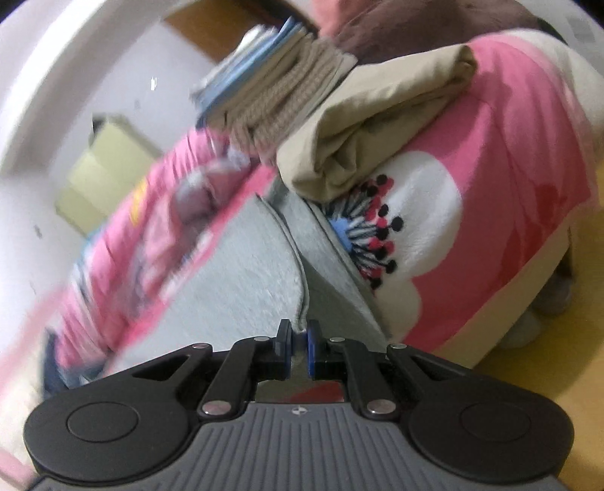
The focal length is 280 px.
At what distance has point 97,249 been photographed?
716 mm

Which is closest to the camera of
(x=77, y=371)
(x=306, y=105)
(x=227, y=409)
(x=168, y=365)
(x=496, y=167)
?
(x=227, y=409)

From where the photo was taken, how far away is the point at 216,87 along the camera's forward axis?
377mm

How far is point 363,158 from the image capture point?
0.684 feet

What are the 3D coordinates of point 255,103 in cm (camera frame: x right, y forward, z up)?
(-6.8, 38.5, 23.9)

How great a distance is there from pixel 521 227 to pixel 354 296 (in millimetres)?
150

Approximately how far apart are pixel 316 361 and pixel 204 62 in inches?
111.72

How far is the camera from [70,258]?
1807 millimetres

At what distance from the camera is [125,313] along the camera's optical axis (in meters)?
0.773

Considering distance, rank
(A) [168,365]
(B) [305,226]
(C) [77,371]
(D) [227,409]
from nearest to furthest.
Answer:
(D) [227,409]
(A) [168,365]
(B) [305,226]
(C) [77,371]

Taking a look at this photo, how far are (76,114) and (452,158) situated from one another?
326.4 cm

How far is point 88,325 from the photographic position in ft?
2.281

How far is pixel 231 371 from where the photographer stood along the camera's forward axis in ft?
0.240

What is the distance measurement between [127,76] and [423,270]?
9.942 ft

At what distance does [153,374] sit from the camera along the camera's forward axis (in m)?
0.070

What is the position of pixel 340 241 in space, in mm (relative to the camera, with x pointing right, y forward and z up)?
(31, 213, 14)

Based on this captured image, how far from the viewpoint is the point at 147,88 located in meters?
2.045

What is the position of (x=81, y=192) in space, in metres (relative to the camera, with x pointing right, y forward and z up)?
(-1.936, 1.911, 0.591)

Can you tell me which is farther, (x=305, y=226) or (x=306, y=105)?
(x=306, y=105)

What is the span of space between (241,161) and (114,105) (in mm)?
2428

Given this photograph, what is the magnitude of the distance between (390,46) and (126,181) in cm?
236.7

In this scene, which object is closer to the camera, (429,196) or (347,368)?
(347,368)

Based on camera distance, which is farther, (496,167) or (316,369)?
(496,167)
